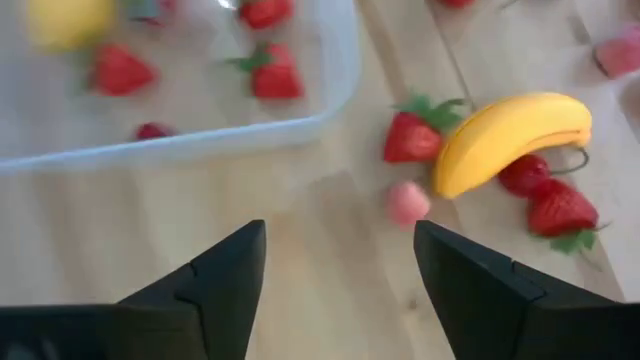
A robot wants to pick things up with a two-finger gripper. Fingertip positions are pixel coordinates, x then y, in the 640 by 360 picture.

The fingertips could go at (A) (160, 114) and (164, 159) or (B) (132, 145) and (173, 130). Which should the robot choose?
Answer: A

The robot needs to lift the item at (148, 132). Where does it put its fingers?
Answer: [[146, 168], [168, 115]]

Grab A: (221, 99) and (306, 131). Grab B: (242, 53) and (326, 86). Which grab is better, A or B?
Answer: B

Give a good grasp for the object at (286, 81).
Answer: [[238, 99], [311, 63]]

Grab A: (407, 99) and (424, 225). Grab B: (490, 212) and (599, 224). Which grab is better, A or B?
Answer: B

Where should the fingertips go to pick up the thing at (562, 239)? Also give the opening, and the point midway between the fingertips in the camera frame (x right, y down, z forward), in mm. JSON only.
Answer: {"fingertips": [[472, 215], [494, 84]], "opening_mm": 82, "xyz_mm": [100, -18, 199]}

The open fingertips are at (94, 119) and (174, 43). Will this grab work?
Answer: Yes

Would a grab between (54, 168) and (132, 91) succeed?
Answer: No

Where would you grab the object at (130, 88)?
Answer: [[110, 114], [151, 48]]

